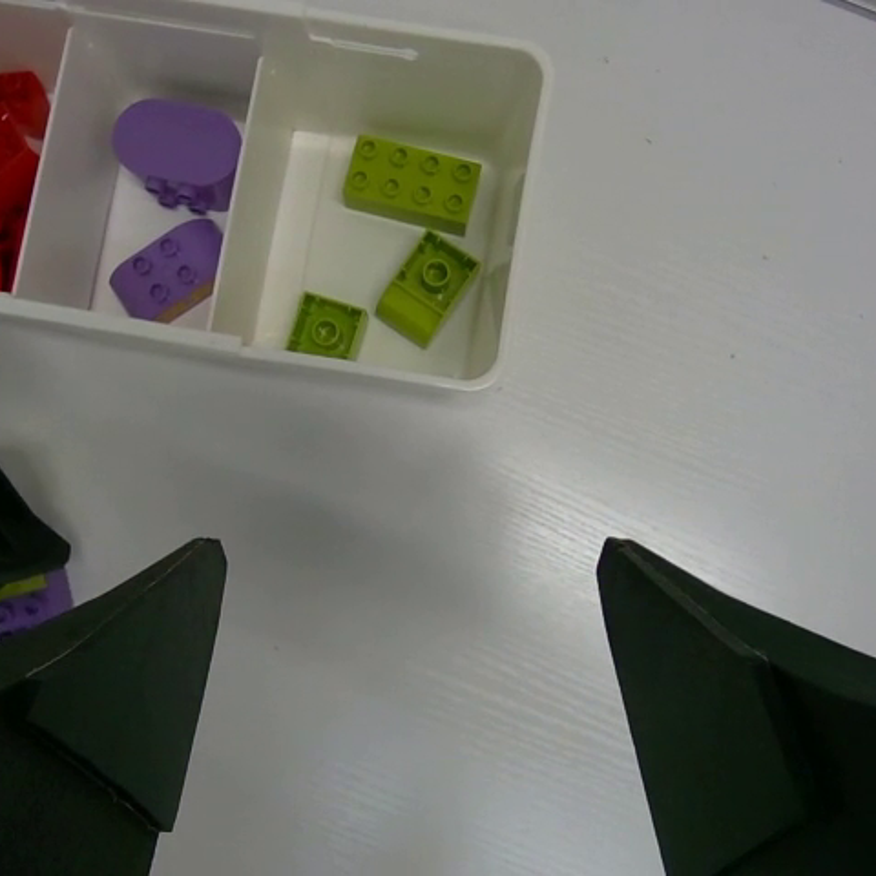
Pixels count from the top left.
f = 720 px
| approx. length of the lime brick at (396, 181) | 6 centimetres |
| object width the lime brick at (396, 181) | 3 centimetres |
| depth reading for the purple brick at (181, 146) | 34 centimetres |
